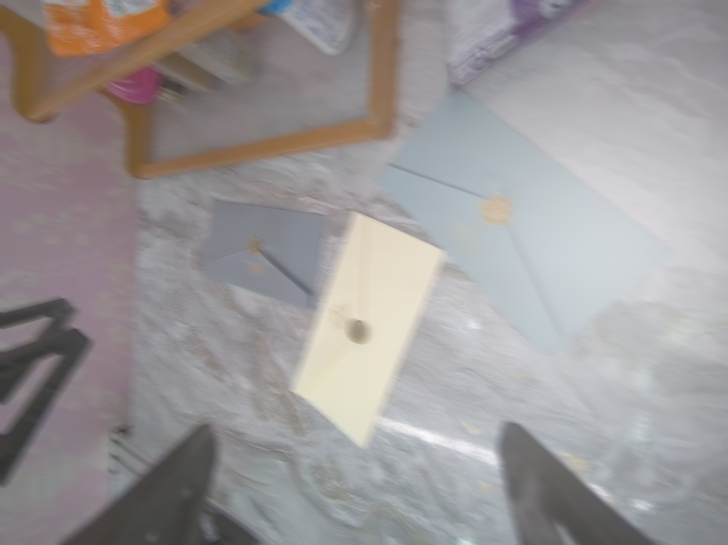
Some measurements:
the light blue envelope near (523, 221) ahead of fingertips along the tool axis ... 19.1 centimetres
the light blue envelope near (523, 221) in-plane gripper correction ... right 14.2 centimetres, up 0.3 centimetres
